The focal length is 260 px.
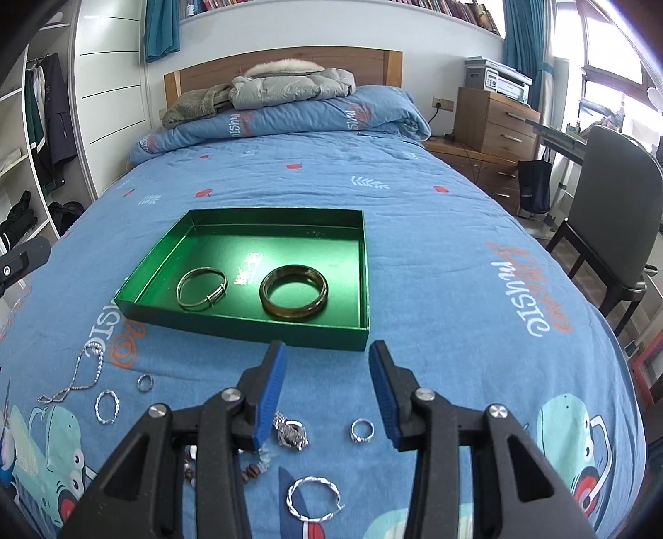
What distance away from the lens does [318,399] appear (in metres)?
0.198

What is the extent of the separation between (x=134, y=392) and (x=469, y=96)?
2.002 m

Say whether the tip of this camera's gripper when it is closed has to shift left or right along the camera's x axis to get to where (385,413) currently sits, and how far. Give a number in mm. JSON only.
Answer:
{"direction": "right", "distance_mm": 18}

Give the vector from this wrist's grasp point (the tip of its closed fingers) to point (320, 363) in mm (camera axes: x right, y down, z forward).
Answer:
(-8, 40, 94)

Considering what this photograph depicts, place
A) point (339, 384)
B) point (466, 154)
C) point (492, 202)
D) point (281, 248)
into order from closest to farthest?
point (339, 384) → point (281, 248) → point (492, 202) → point (466, 154)

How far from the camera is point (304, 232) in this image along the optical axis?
14.99 inches

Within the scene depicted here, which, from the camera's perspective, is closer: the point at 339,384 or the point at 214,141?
the point at 339,384

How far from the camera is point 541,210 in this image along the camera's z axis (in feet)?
3.702

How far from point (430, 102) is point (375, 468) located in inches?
76.30

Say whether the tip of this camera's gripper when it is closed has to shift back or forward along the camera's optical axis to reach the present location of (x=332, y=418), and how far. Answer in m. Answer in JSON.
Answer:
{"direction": "forward", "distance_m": 0.056}

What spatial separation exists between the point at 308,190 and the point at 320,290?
0.958ft

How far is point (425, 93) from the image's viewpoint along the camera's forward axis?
1300 millimetres

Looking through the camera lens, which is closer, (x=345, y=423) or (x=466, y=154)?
(x=345, y=423)

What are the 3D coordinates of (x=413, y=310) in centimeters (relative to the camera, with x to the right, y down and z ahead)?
(9.5, 3.5, 27.0)

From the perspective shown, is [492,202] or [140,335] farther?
[492,202]

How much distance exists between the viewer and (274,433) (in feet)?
0.567

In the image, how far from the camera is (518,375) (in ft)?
0.642

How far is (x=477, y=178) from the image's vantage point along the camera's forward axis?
1.330 meters

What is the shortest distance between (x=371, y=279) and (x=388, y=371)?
22.6cm

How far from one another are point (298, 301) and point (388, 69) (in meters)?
1.641

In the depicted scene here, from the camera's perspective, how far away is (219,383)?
20.2cm

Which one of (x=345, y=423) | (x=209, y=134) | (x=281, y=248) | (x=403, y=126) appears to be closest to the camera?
(x=345, y=423)

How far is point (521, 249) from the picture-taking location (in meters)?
0.371

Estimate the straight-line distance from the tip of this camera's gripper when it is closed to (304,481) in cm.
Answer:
11.6

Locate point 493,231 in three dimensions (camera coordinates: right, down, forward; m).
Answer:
(0.317, -0.092, 0.407)

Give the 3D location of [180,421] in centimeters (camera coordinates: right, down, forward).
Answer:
(-4.7, 4.6, 6.2)

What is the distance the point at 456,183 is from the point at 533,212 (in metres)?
1.101
